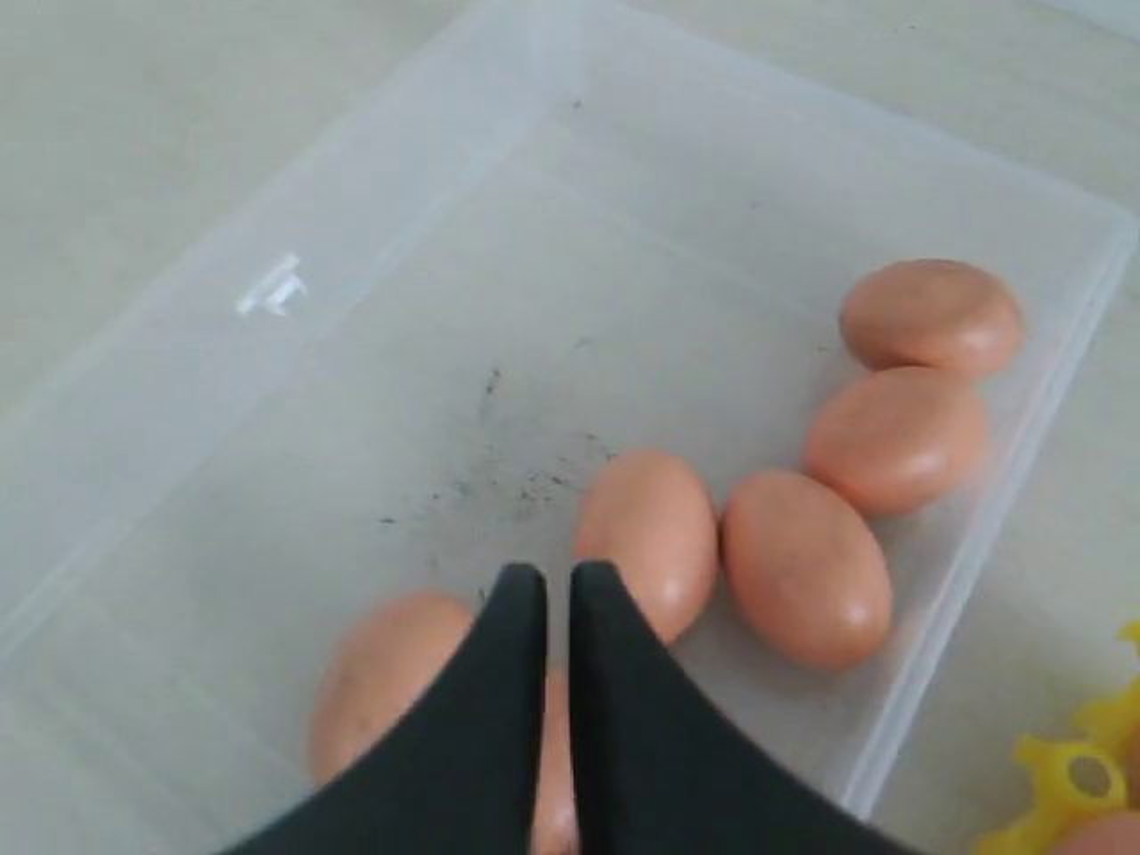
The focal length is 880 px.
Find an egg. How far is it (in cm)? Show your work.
Location: (651, 531)
Opposite edges: (599, 477), (711, 589)
Span in pixels = sqrt((711 - 599)**2 + (589 - 477)**2) = 158 px
Physical span ~ 4.5 cm
Distance from the camera = focal length * physical span / span in pixels = 880 * 4.5 / 158 = 25.1 cm
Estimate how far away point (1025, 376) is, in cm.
32.0
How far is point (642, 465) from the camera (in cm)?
25.9
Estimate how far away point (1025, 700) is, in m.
0.259
